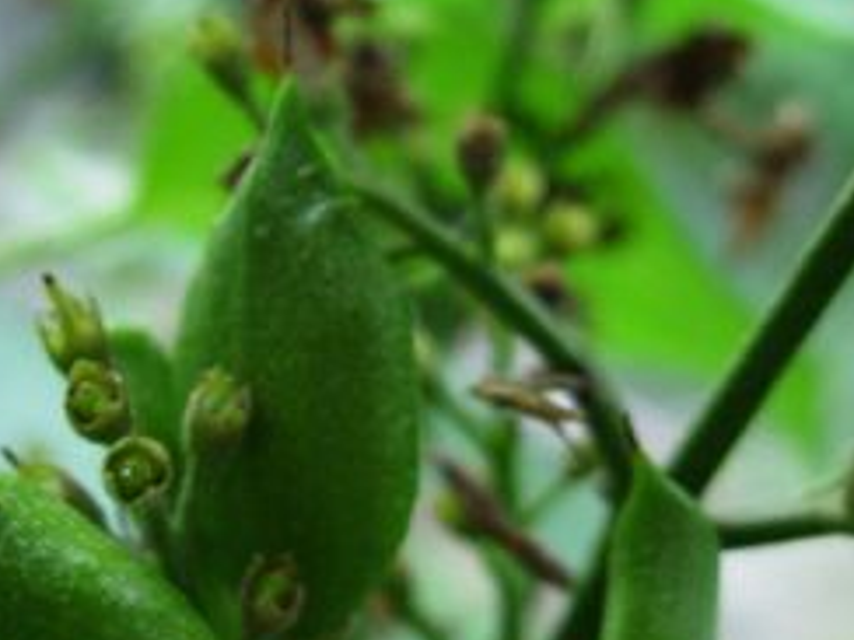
Prompt: In three-dimensional space, how far apart are the green seed pod at (299, 389) and the point at (92, 606)?
Response: approx. 8 mm

Prompt: i need the depth for the green stem at (824, 267)
Response: approx. 88 mm

Prompt: closest to cam between the point at (379, 131) and the green seed pod at (299, 389)?
Response: the green seed pod at (299, 389)

Prompt: What's the depth to the point at (92, 606)?
Response: approx. 84 mm

Prompt: How far does the camera sit from the point at (306, 529)?
Response: approx. 89 mm

Prompt: Measure the straight-line distance from the point at (306, 529) to the green stem at (824, 267).
Response: approx. 15 mm

Prompt: Using depth, how far is the point at (379, 131) from the point at (127, 617)?
Response: approx. 29 mm

